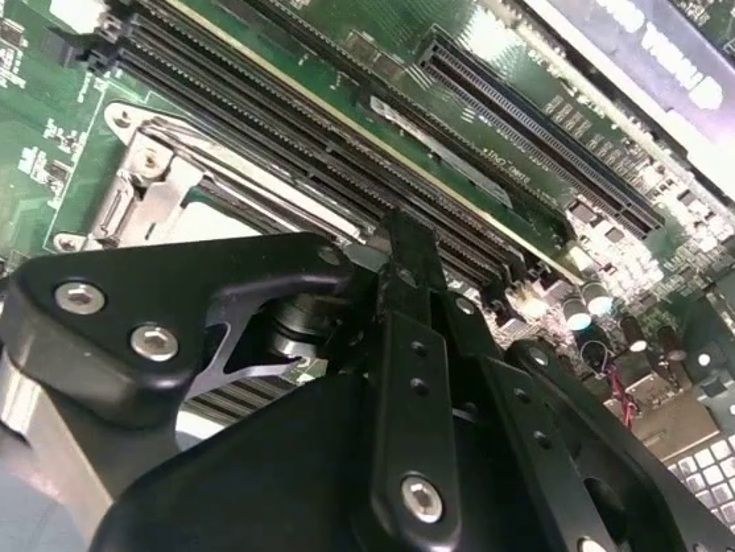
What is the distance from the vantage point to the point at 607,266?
18.0 centimetres

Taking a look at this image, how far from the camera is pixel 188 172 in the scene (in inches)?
6.15

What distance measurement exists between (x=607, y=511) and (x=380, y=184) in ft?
0.345

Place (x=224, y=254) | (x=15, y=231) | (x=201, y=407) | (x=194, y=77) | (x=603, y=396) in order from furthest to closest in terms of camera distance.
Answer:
(x=201, y=407) → (x=603, y=396) → (x=15, y=231) → (x=194, y=77) → (x=224, y=254)

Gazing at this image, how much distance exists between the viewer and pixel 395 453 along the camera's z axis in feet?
0.227

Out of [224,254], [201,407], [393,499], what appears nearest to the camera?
[393,499]

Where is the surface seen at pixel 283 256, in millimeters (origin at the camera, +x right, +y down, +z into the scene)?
(-17, -4, 107)

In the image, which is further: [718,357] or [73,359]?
[718,357]

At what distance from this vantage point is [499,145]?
0.511 ft

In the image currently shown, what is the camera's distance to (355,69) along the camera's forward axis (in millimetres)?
140

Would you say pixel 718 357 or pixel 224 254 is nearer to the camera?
pixel 224 254

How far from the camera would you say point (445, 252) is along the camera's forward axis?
17.5cm

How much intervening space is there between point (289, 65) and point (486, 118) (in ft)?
0.182

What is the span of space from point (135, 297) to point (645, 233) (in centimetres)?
14.6

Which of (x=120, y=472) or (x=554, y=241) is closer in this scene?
(x=120, y=472)

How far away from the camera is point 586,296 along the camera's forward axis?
0.604ft

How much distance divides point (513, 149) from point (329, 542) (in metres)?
0.127

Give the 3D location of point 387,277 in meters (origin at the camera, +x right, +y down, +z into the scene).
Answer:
(0.005, 0.000, 0.120)

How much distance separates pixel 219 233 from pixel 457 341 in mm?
92

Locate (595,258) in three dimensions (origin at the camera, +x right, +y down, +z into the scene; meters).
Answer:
(0.078, -0.006, 0.179)

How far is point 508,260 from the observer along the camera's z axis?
0.175 meters

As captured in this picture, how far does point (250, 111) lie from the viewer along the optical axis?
0.491ft

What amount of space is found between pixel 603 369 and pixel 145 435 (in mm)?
162
